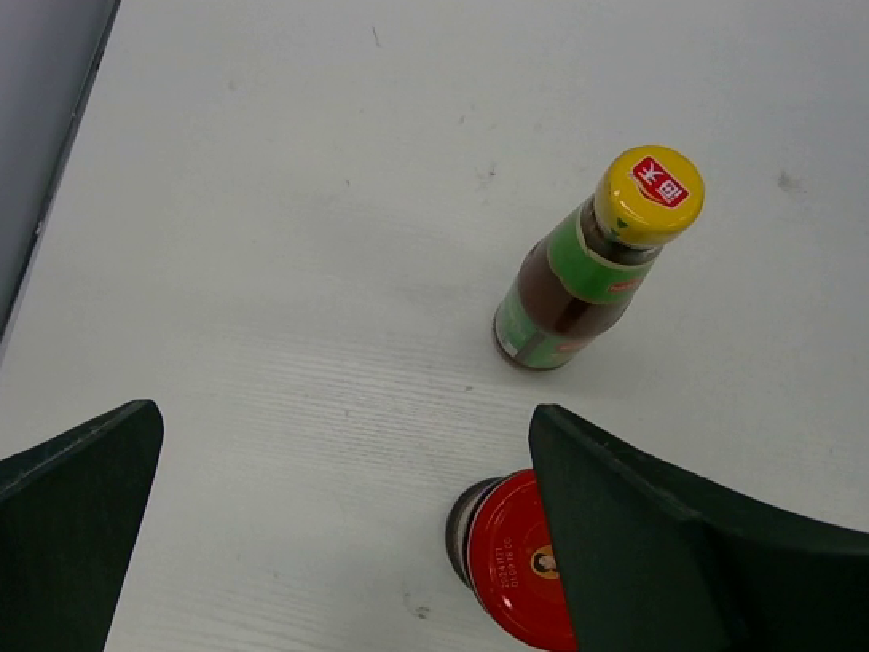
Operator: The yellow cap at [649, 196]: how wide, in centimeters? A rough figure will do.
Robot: 3 centimeters
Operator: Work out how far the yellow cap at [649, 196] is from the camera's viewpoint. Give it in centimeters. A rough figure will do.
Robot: 20 centimeters
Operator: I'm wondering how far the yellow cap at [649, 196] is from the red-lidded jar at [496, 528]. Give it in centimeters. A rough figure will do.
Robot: 13 centimeters
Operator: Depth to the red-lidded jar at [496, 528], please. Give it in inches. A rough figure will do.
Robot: 9 inches
